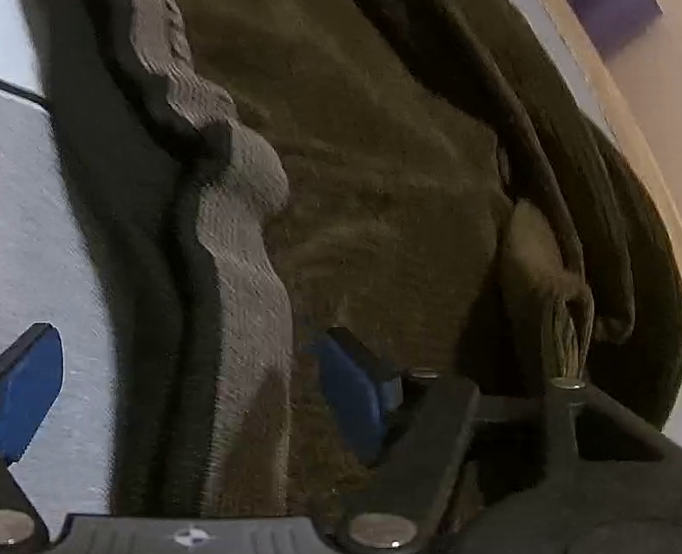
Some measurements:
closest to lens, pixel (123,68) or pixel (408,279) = Pixel (123,68).
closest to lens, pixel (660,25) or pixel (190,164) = Pixel (190,164).
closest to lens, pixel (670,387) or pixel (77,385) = Pixel (77,385).
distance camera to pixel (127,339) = 18.7 centimeters.
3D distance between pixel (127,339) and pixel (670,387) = 36.6 centimeters.
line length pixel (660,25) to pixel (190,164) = 159.7 centimeters.
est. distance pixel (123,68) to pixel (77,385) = 10.5 centimeters.
